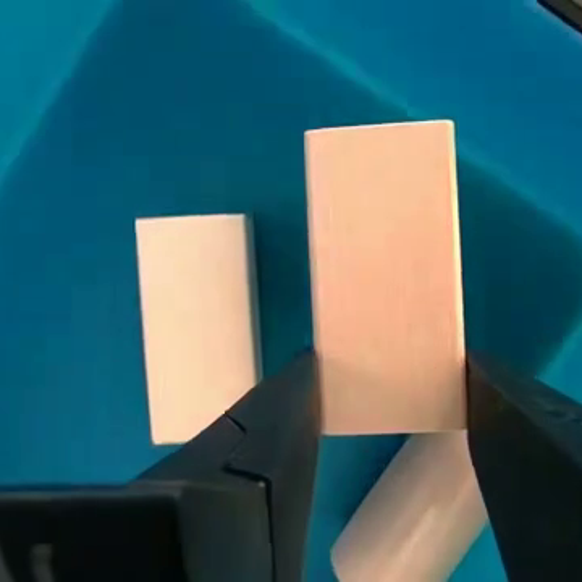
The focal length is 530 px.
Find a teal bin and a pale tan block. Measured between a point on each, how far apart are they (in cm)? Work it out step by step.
Teal bin: pixel (49, 120), depth: about 15.4 cm
Pale tan block: pixel (196, 259), depth: about 14.0 cm
Gap in the image plane: about 6.4 cm
Depth gap = 15.4 - 14.0 = 1.4 cm
Total distance = sqrt(gap in the image plane^2 + depth gap^2) = sqrt(6.4^2 + 1.4^2) = 6.6 cm
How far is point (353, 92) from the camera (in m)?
0.154
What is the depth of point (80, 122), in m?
0.156
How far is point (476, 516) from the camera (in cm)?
13.3
